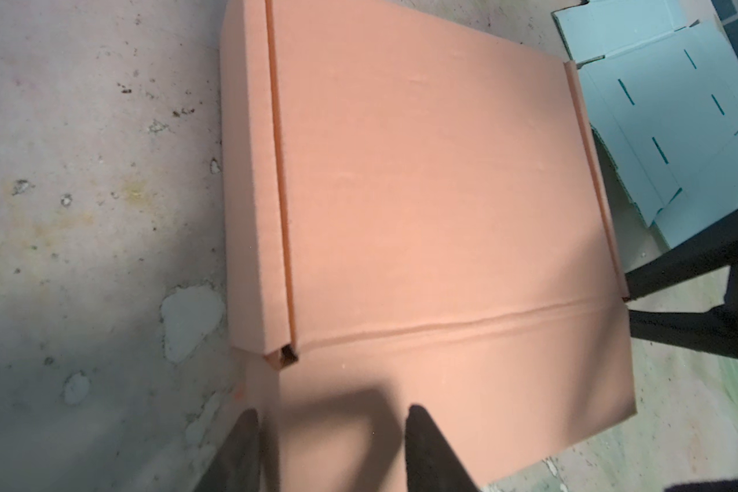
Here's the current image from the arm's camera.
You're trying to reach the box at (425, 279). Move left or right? Right
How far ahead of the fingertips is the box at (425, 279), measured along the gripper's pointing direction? 29 mm
